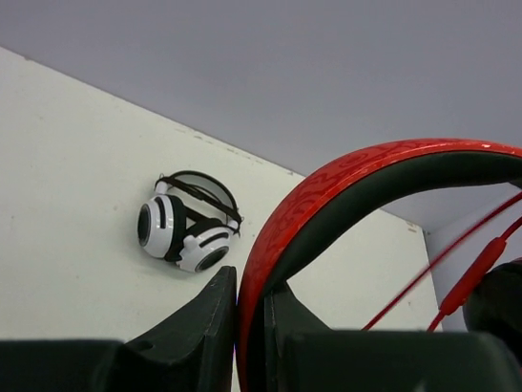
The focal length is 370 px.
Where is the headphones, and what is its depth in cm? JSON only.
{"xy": [196, 248], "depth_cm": 55.8}
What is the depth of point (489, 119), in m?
0.729
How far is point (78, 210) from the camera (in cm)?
57.7
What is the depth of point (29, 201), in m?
0.545
